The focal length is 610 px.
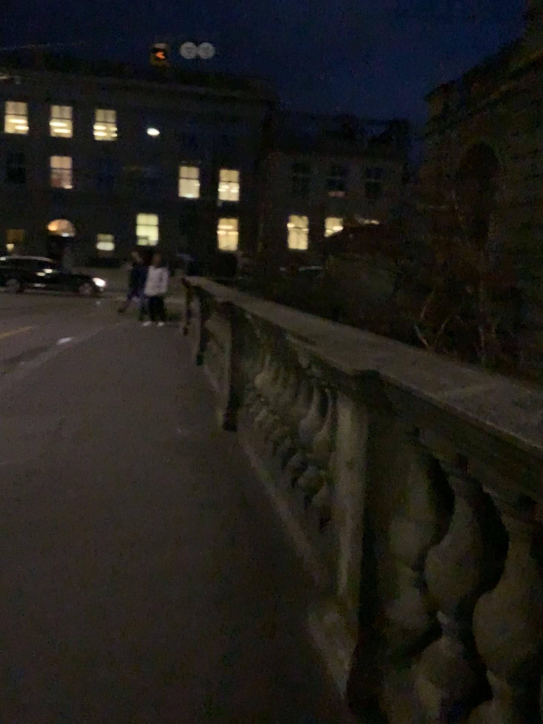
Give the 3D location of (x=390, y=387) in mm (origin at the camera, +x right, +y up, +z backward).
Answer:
(326, -91, -1652)

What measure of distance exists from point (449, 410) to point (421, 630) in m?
0.85

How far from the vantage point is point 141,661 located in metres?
2.00

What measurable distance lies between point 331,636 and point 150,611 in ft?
2.31

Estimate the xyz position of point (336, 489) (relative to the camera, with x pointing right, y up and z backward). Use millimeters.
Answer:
(210, -429, -1926)

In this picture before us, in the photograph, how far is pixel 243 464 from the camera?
13.2ft

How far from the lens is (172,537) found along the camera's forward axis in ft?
9.55

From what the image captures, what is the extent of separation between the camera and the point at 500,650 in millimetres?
1299

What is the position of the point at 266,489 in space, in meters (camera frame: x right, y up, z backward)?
(-0.03, -0.77, -3.44)

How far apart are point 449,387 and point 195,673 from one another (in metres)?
1.29

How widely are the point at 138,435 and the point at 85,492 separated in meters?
1.14

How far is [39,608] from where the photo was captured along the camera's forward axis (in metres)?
2.29

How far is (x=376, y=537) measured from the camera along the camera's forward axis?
1.85m

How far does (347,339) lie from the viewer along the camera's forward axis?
2084mm

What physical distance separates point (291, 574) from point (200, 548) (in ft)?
1.53

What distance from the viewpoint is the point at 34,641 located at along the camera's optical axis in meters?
2.10

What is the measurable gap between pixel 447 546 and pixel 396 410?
0.38 meters

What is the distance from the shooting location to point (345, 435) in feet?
6.12
